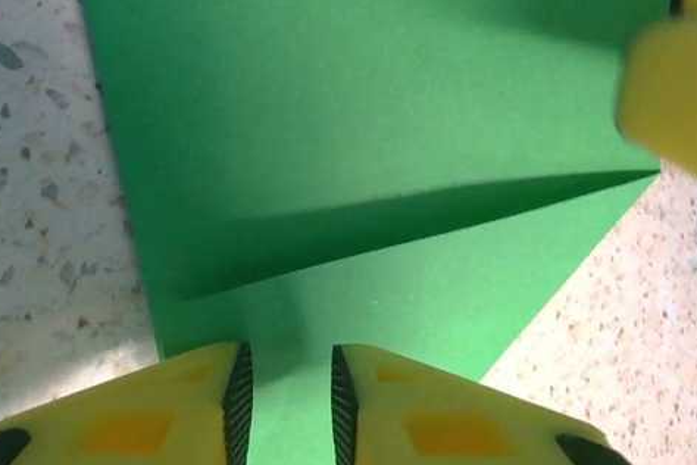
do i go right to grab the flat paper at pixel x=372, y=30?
Yes
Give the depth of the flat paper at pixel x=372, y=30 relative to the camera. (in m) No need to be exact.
Roughly 0.11 metres
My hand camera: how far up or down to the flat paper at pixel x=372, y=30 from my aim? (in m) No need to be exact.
0.04 metres up
